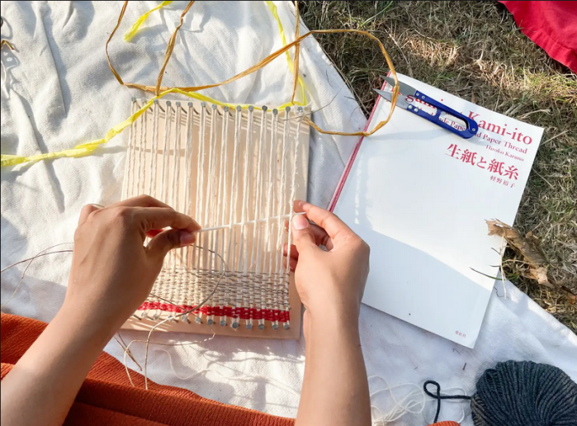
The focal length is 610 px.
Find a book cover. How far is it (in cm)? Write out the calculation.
Pixel: (436, 210)
Endpoints: (423, 327), (448, 94)
Size in pixels = sqrt((448 - 423)^2 + (327 - 94)^2) = 234 px
Actual size ≈ 25.8 cm
Distance from the camera = focal length * actual size / size in pixels = 610 * 25.8 / 234 = 67.3 cm
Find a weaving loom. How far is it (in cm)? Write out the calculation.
Pixel: (229, 214)
Endpoints: (211, 103), (233, 334)
Size in pixels = sqrt((233 - 211)^2 + (334 - 103)^2) = 232 px
Actual size ≈ 24.5 cm
Distance from the camera = focal length * actual size / size in pixels = 610 * 24.5 / 232 = 64.4 cm
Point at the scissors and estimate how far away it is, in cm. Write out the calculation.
Pixel: (432, 102)
Endpoints: (380, 77), (476, 132)
Size in pixels = sqrt((476 - 380)^2 + (132 - 77)^2) = 111 px
Actual size ≈ 12.4 cm
Distance from the camera = focal length * actual size / size in pixels = 610 * 12.4 / 111 = 68.1 cm
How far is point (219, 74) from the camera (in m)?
0.693
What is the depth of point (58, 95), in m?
0.679
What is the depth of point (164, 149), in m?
0.643
